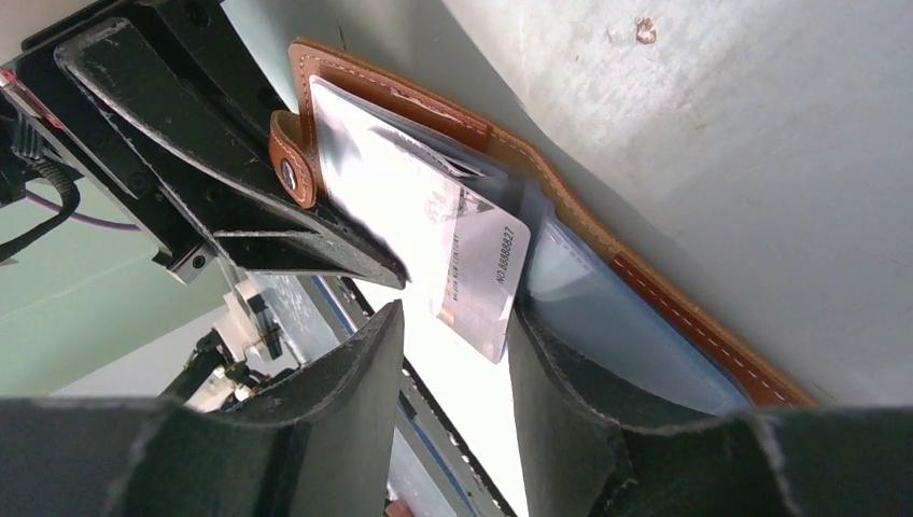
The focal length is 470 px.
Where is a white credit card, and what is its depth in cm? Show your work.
Location: (458, 241)
Endpoints: (310, 77), (511, 306)
Size in the image = sqrt((511 - 310)**2 + (306 - 77)**2) = 305 px
Real size ~ 9.0 cm
Depth = focal length * real size / size in the image = 470 * 9.0 / 305 = 13.9 cm
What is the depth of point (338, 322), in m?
0.378
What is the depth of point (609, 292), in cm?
10.2
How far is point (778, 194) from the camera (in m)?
0.076
